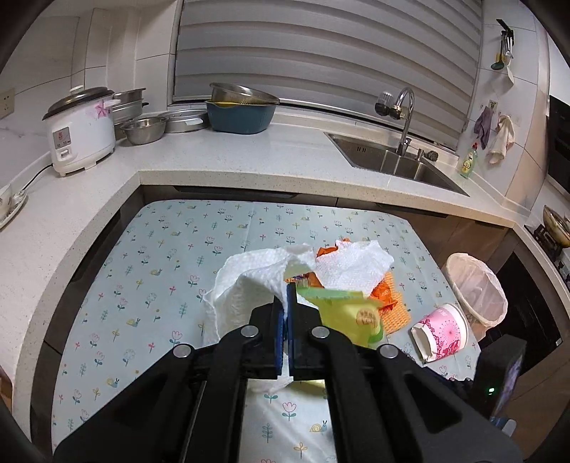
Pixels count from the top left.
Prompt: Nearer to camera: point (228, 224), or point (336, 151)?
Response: point (228, 224)

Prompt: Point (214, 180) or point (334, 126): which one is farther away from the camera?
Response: point (334, 126)

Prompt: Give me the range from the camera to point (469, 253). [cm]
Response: 74.2

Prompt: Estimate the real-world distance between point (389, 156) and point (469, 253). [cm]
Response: 60.4

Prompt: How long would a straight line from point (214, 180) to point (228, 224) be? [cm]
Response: 11.9

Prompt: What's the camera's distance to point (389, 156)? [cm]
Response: 94.3

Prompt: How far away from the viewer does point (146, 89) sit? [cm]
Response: 73.0

